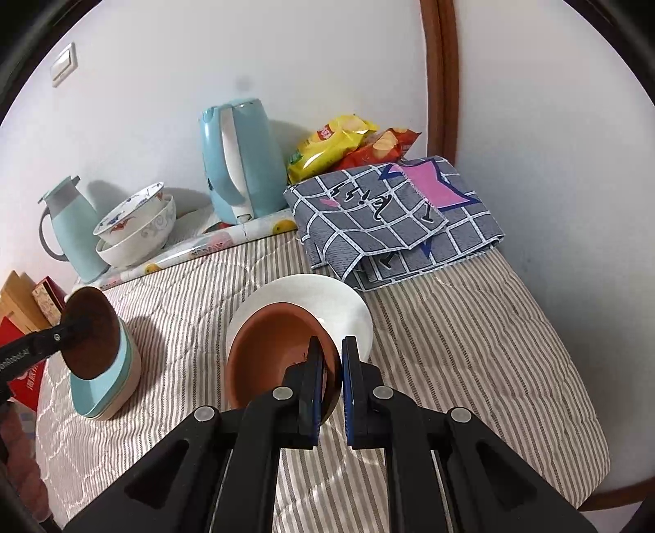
Checking: how far is the point at [367, 204] from my camera right now in cm?
32.8 cm
Checking: how far is the point at [177, 223] from my camera right now in cm?
46.7 cm
Checking: how far is the point at [459, 195] from my camera right now in cm?
32.4 cm
Checking: how far is the point at [368, 372] from my camera right now in cm?
9.1 cm
Checking: how far is the point at [416, 89] from my camera right now in cm?
42.4 cm
Checking: how far is the point at [338, 191] from my camera right now in cm?
33.2 cm
